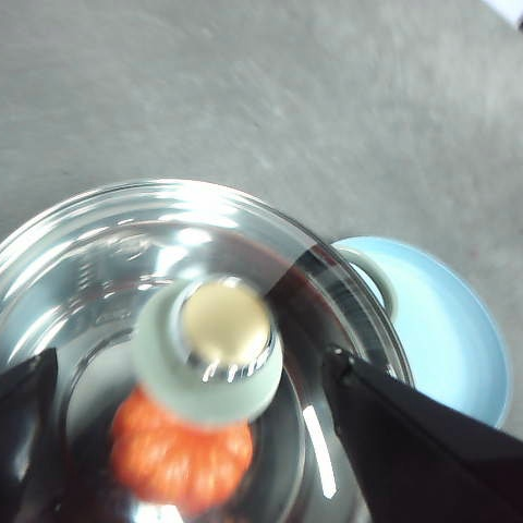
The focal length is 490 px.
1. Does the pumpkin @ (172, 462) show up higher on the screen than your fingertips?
No.
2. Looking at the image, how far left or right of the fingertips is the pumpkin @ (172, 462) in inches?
0.4 inches to the left.
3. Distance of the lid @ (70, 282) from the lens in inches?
12.0 inches.
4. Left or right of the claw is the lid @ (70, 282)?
Left.
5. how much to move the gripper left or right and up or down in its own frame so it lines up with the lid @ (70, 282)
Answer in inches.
2.9 inches to the left and 1.8 inches down.
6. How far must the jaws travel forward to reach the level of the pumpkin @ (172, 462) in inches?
3.5 inches.
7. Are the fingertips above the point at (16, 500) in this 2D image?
Yes.
